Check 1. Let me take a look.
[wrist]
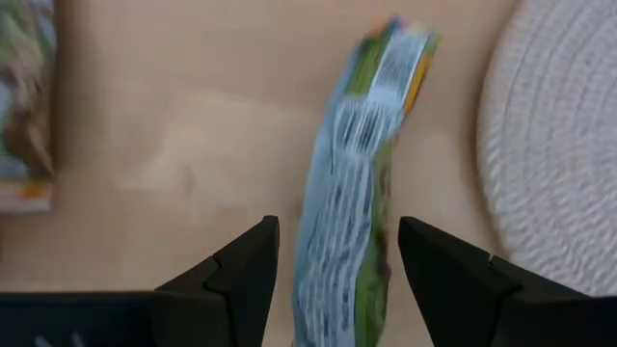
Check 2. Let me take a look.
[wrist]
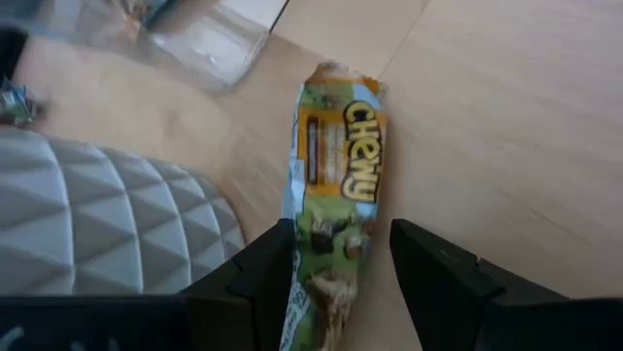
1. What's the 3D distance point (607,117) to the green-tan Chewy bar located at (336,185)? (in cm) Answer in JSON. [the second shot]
{"estimate_cm": 7.9}
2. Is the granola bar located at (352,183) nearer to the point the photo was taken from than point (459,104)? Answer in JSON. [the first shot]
{"estimate": true}
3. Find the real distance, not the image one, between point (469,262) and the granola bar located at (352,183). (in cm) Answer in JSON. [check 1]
{"estimate_cm": 3.8}
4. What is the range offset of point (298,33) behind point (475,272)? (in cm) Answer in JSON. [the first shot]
{"estimate_cm": 6.5}
